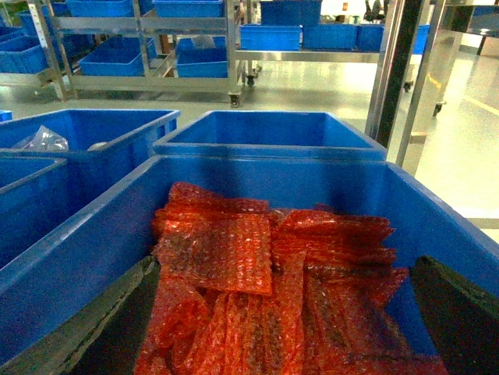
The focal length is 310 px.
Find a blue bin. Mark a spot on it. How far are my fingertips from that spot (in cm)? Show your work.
Where the fingertips would meet: at (282, 265), depth ≈ 10.1 cm
Blue bin: at (222, 133), depth ≈ 91.7 cm
Ahead = object depth − fingertip depth = 91.7 − 10.1 = 81.6 cm
Right of the fingertips ≈ -10.4 cm
Down from the fingertips ≈ -20.3 cm
Distance = √(ahead² + right² + down²) = √(81.6² + (-10.4)² + (-20.3)²) = 84.7 cm
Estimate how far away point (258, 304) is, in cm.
29.8
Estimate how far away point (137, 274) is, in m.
0.086
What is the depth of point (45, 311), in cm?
21.9
